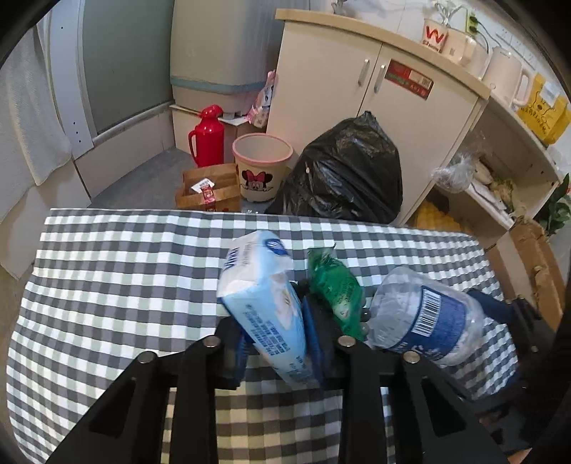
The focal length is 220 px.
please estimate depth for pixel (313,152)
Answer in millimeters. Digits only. 673
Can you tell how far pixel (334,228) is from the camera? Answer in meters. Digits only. 0.207
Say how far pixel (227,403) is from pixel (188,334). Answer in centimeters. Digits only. 5.3
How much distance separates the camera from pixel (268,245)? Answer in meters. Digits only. 0.095
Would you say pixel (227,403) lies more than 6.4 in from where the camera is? no
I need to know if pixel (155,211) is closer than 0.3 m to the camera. yes
